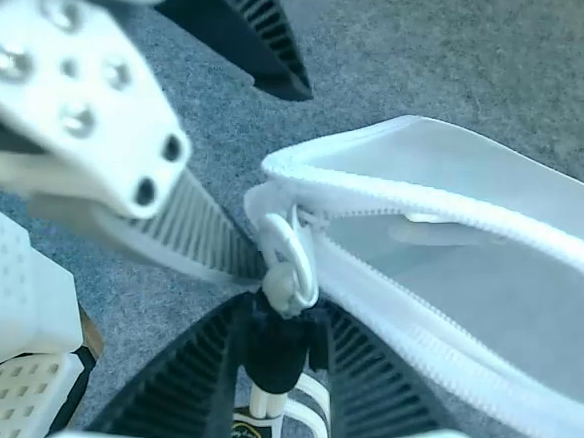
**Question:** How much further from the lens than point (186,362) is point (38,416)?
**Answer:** Roughly 10.7 cm.

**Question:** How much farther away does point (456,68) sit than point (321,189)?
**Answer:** Roughly 20.7 cm.

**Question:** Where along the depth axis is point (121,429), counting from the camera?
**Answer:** Roughly 7.9 cm.

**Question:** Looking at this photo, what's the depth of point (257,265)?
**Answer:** Roughly 14.7 cm.

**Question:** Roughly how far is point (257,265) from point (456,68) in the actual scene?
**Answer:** Roughly 25.0 cm.

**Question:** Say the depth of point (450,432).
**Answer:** Roughly 7.8 cm.

